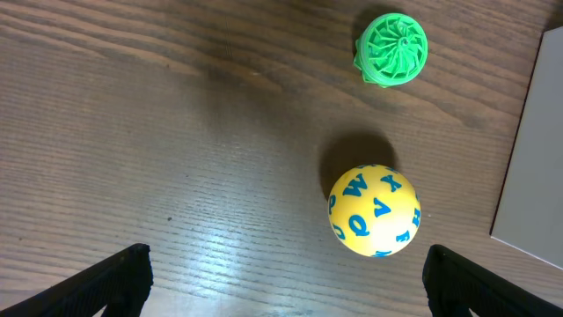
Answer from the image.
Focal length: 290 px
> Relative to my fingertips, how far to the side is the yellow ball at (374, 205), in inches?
Best guess: 2.3 in right.
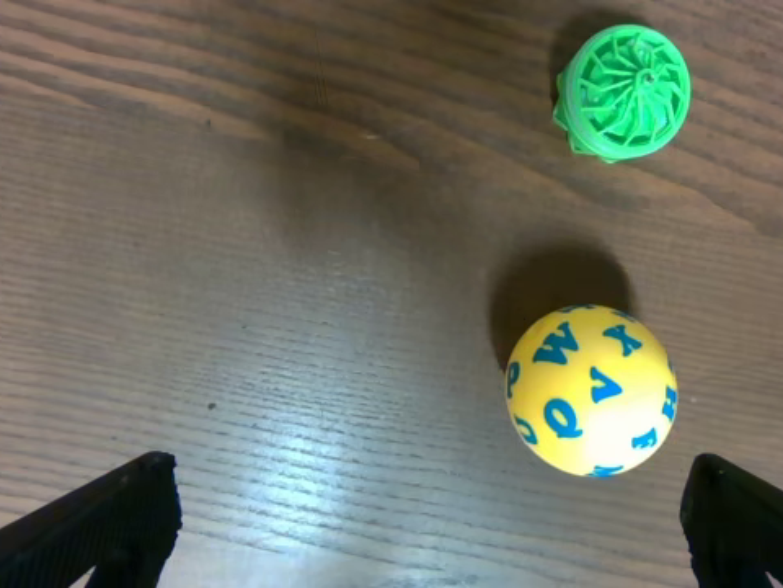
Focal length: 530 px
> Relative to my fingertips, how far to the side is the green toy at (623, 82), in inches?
Best guess: 3.1 in right.
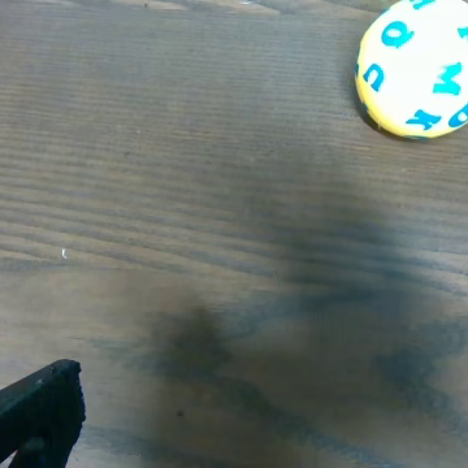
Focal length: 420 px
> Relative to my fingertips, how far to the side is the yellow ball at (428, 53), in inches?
Best guess: 2.5 in right.
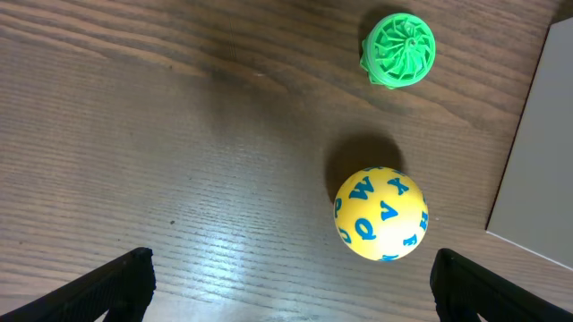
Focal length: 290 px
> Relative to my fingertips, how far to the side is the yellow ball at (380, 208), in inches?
Best guess: 2.3 in right.
